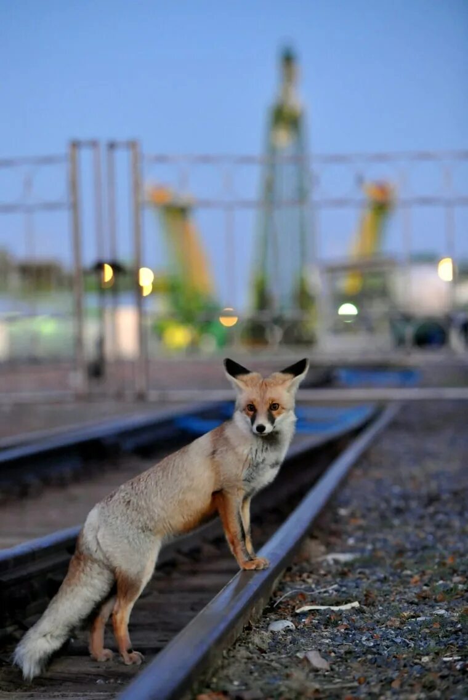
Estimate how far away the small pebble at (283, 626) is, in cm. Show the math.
Edges: (267, 628), (294, 624)
True span ≈ 10.6 cm
Span in pixels = sqrt((294 - 267)^2 + (628 - 624)^2) = 27 px
Focal length ≈ 970 px
Depth = focal length * true span / span in pixels = 970 * 10.6 / 27 = 380.8 cm
